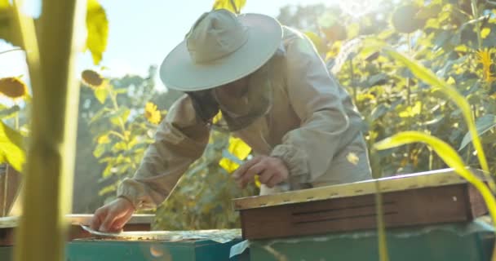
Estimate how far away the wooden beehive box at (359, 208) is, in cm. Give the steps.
Endpoints: (240, 215), (478, 192)
Real span ≈ 29.5 cm
Span in pixels = √((478 − 240)² + (215 − 192)²) = 239 px
Focal length ≈ 550 px
Distance = focal length × real span / span in pixels = 550 × 29.5 / 239 = 67.9 cm
